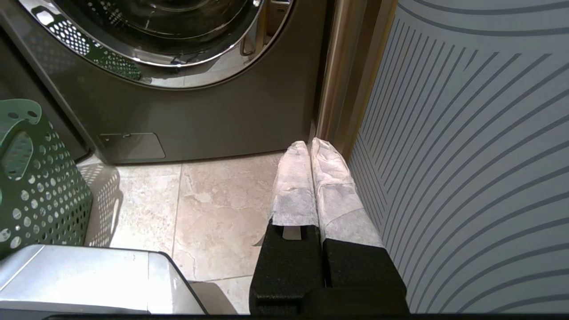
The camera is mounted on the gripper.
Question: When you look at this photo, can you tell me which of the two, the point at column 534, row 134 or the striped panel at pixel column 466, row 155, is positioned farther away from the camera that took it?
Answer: the striped panel at pixel column 466, row 155

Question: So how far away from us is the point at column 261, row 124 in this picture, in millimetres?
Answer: about 850 millimetres

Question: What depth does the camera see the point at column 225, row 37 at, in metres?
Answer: about 0.639 metres

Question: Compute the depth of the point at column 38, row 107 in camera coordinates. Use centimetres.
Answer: about 64.6 centimetres

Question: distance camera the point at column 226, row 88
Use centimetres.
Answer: about 73.4 centimetres

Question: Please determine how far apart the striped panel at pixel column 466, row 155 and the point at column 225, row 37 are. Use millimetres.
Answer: about 578 millimetres

